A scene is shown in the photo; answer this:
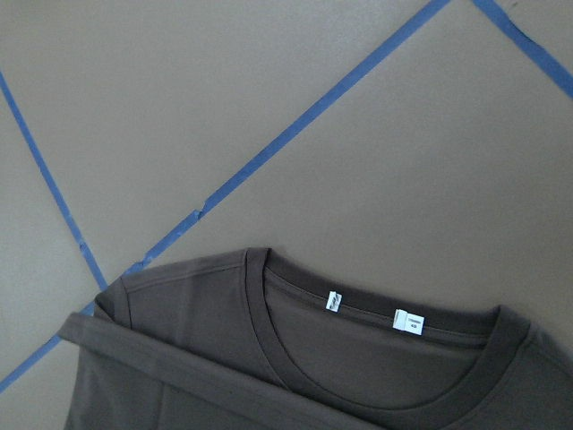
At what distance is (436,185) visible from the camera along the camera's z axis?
285 mm

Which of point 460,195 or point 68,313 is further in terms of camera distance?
point 68,313

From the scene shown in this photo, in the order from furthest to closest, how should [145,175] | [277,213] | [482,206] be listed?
[145,175]
[277,213]
[482,206]

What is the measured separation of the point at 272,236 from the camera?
0.328 meters

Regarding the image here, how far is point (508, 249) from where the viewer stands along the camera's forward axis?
26.5cm

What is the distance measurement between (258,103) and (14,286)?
33.1 centimetres

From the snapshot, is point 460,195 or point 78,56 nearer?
point 460,195

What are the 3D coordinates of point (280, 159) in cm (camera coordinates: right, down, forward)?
(-0.6, -4.3, 33.1)

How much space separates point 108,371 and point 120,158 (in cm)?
19.4

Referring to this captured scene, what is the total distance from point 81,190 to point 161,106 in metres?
0.121

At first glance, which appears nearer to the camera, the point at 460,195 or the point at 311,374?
the point at 460,195

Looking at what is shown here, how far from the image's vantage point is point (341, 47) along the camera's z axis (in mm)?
319

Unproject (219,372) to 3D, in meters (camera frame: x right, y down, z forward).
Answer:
(-0.053, 0.123, 0.321)

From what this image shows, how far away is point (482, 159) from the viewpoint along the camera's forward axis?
275 millimetres

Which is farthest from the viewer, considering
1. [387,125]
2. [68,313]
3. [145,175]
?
[68,313]

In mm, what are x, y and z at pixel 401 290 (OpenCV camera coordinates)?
(79, 54, 289)

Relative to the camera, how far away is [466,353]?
269 mm

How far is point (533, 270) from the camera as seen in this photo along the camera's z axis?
0.259 m

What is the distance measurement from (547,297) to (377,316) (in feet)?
0.349

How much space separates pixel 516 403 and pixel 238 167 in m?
0.256

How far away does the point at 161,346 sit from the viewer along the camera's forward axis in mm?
342

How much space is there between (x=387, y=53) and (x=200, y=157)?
0.174m

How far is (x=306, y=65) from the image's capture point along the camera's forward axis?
329 millimetres
